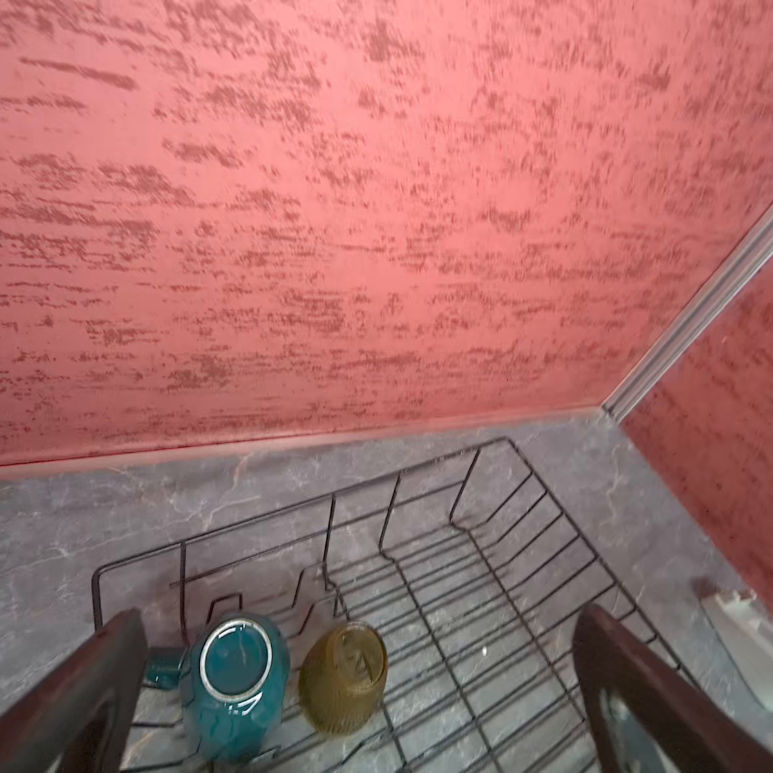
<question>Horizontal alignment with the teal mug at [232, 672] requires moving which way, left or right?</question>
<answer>left</answer>
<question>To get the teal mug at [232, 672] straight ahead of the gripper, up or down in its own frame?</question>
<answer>down</answer>
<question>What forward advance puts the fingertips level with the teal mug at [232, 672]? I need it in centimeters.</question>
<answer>11.3</answer>
